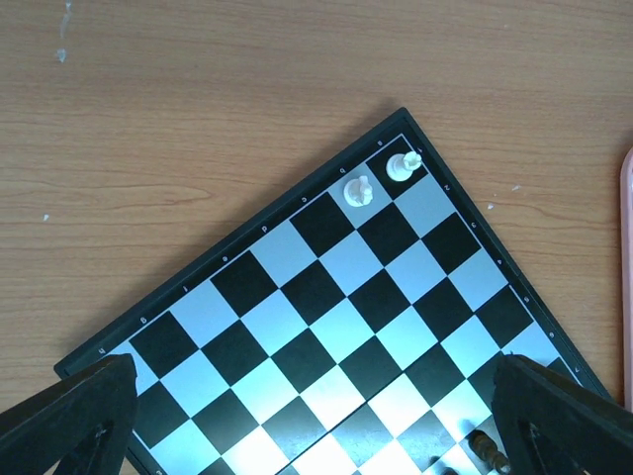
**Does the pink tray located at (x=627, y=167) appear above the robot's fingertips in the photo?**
Yes.

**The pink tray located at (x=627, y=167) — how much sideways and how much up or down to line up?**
Shift it 9.0in right and 0.0in up.

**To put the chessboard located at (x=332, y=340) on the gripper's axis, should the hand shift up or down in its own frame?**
Go down.

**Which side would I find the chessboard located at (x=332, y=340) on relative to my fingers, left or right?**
It's right for the chessboard.

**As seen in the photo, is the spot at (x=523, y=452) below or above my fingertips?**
The spot at (x=523, y=452) appears below the fingertips in the photo.

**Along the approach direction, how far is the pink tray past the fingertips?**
About 8.2in along the axis.

